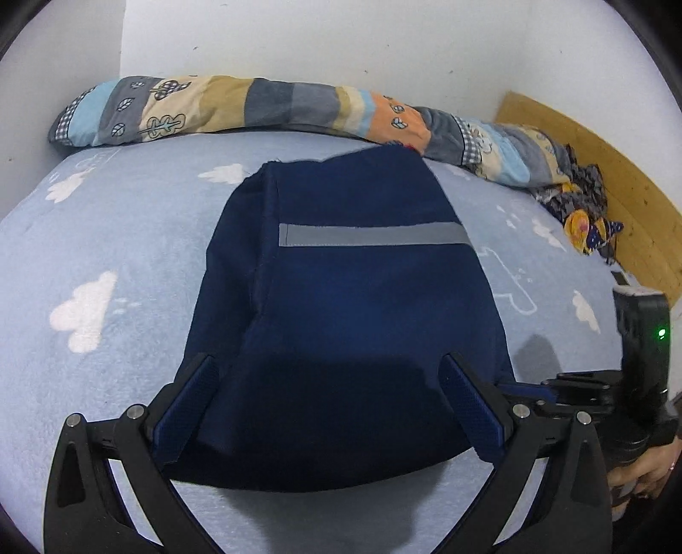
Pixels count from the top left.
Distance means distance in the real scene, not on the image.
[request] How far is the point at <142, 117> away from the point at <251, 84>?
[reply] 28.5 cm
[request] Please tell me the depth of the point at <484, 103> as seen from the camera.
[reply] 103.5 cm
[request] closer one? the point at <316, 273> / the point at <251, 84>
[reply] The point at <316, 273>
